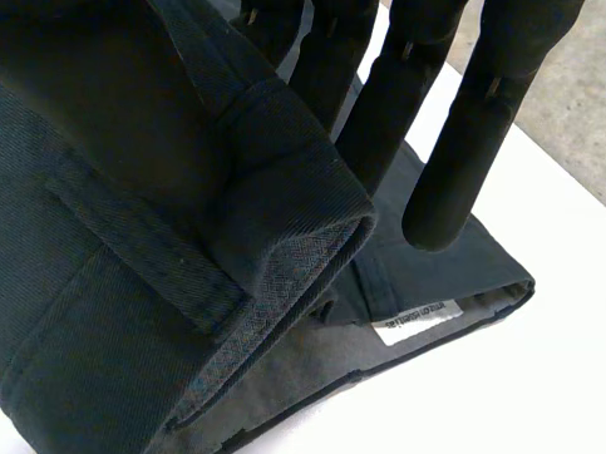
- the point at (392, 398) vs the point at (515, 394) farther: The point at (515, 394)
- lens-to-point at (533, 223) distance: 0.46 m
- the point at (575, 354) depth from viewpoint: 0.33 m
